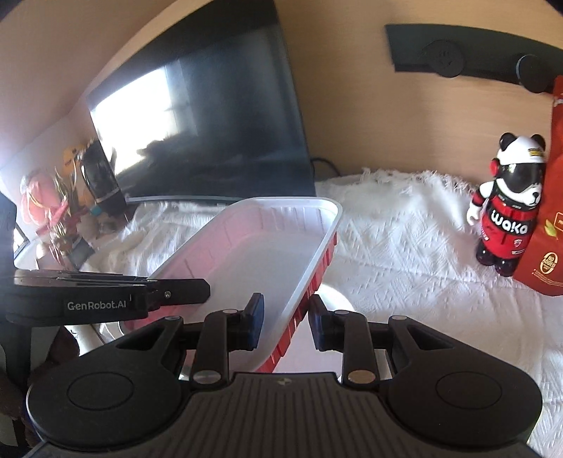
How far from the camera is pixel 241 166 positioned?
17.66 inches

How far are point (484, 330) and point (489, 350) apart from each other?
37mm

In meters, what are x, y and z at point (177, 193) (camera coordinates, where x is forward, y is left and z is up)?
(0.607, 0.269, 0.106)

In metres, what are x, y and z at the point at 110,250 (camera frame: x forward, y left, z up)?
(0.724, 0.582, -0.051)

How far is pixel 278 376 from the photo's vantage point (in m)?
0.056

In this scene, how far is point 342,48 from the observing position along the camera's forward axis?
0.334 m

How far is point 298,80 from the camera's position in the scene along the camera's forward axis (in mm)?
412

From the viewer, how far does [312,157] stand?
52.3 cm

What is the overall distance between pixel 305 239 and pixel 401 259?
318 millimetres

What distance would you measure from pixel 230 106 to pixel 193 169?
19.3cm

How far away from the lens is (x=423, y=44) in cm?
26.1

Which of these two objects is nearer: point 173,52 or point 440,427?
point 440,427

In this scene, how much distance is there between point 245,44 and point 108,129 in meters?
0.563

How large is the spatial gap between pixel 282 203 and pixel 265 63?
23.8 centimetres

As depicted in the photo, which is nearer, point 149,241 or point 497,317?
point 497,317

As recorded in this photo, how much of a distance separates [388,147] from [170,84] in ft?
1.410

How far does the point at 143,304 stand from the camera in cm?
13.7

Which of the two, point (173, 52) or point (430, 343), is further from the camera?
point (173, 52)

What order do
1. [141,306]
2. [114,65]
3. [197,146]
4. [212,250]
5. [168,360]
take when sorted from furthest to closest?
1. [114,65]
2. [197,146]
3. [212,250]
4. [141,306]
5. [168,360]

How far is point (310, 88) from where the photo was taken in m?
0.413

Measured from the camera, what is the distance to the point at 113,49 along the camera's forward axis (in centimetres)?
57.8

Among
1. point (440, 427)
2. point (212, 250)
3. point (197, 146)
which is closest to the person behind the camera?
point (440, 427)

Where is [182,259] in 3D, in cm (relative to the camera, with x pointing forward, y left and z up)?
(17.5, 7.3, -1.7)
